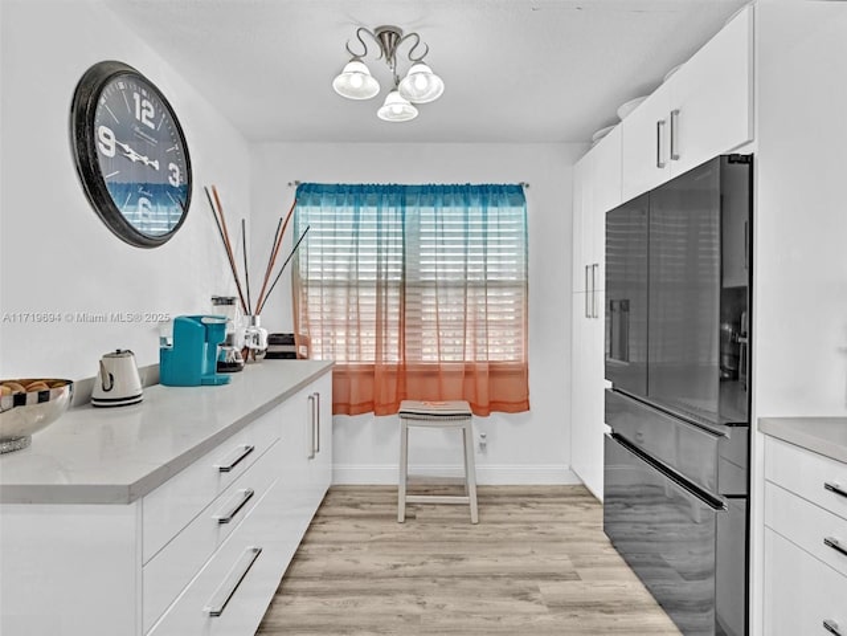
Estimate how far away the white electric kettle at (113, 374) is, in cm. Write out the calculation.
Opposite edges: (117, 349), (117, 406)
Physical span ≈ 19.0 cm
Apparent span = 406 - 349 = 57 px
Focal length ≈ 540 px
Depth = focal length * physical span / apparent span = 540 * 19.0 / 57 = 180.0 cm
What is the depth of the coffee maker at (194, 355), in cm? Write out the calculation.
Opposite edges: (194, 315), (194, 386)
Physical span ≈ 29.5 cm
Apparent span = 386 - 315 = 71 px
Depth = focal length * physical span / apparent span = 540 * 29.5 / 71 = 224.4 cm
